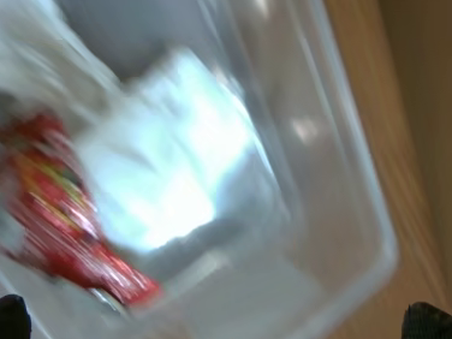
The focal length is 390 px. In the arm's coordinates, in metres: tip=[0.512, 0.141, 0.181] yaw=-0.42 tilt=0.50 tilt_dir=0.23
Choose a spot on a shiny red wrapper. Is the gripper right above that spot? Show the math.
Shiny red wrapper: pixel (63, 248)
Going straight down, the gripper lands at: (115, 196)
Offset right in the image ~ -0.031 m
Offset up in the image ~ -0.025 m
Image right, in the arm's axes = (cos(yaw), sin(yaw)) = (cos(-0.42), sin(-0.42)) = (0.913, -0.408)
Image up, in the arm's axes = (-sin(yaw), cos(yaw)) = (0.408, 0.913)
Move = offset right * image right + offset up * image up = -0.031 * (0.913, -0.408) + (-0.025) * (0.408, 0.913) = (-0.039, -0.010) m
Target = tip + move = (0.512, 0.141) + (-0.039, -0.010) = (0.473, 0.131) m
Distance to move = sqrt((-0.039)**2 + (-0.010)**2) = 0.040 m
Lined up (within 0.02 m)? 0.040 >= 0.02, so no
